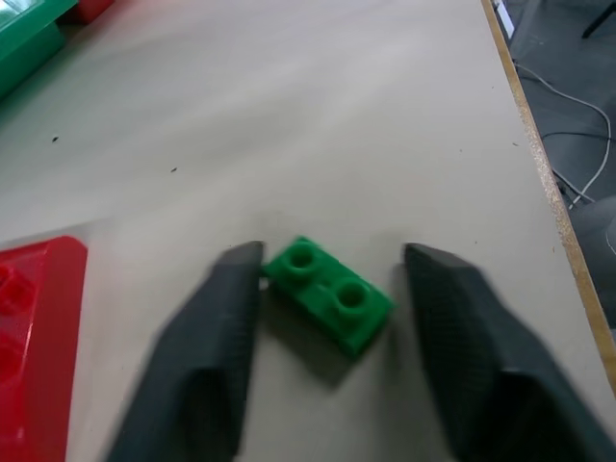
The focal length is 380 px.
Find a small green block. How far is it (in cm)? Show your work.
Pixel: (329, 295)
Endpoints: (308, 314), (349, 268)
Span in pixels = √((349 − 308)² + (314 − 268)²) = 62 px
Real span ≈ 1.6 cm
Depth = focal length × real span / span in pixels = 380 × 1.6 / 62 = 9.8 cm
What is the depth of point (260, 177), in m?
0.14
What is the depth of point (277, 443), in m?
0.08
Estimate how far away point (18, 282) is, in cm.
9.9
